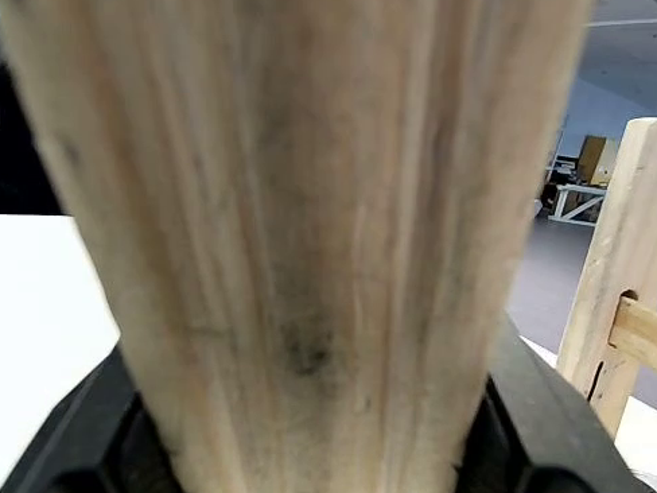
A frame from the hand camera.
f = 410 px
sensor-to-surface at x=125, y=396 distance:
2.3 inches
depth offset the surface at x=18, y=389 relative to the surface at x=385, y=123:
9.3 inches
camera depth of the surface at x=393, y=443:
2.4 inches
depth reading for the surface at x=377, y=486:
2.5 inches
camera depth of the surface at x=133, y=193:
1.9 inches
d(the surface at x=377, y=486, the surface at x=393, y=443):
0.4 inches
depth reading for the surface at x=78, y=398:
2.4 inches
